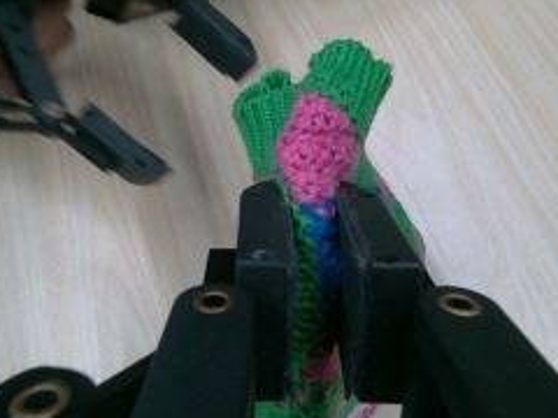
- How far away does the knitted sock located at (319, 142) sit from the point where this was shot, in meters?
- About 0.090 m from the camera.
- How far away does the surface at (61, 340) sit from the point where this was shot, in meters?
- About 0.246 m from the camera.
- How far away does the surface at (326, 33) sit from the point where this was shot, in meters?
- About 0.316 m from the camera.
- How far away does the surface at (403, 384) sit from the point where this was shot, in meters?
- About 0.076 m from the camera.
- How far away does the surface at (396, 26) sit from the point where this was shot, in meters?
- About 0.316 m from the camera.
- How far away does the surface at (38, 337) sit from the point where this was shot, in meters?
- About 0.247 m from the camera.
